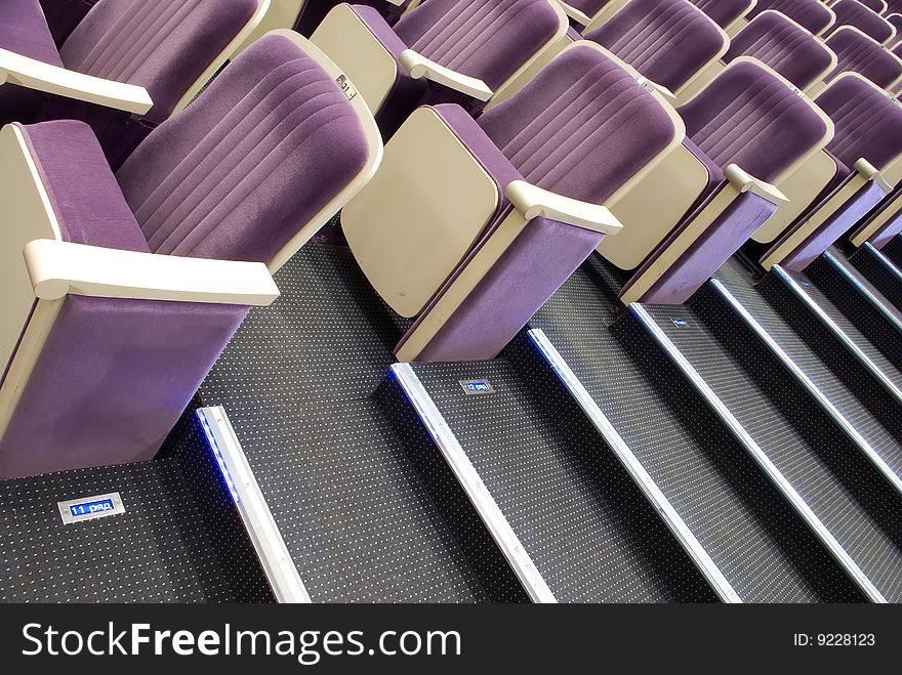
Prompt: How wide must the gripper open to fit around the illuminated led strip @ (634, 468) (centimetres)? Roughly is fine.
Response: 4 cm

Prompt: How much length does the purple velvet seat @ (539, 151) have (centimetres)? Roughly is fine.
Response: 87 cm

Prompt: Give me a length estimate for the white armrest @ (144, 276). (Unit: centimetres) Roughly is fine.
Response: 42 cm

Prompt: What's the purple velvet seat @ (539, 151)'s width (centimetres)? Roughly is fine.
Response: 53 cm

